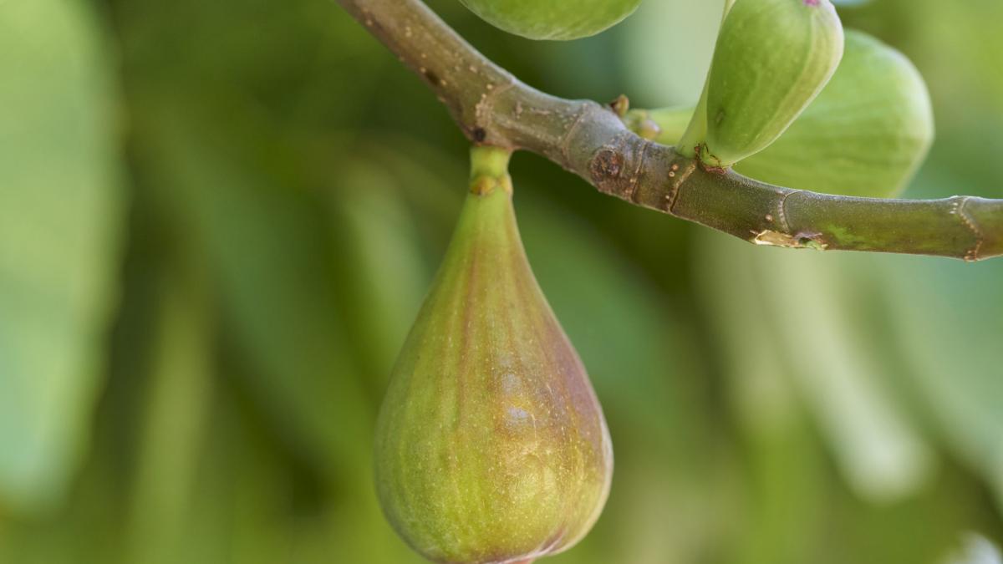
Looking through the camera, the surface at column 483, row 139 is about 0.309 meters away.
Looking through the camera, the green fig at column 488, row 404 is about 0.286 meters away.
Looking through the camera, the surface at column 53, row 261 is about 0.401 meters away.
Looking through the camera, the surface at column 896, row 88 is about 0.324 meters away.
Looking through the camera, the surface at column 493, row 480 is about 0.281 meters away.
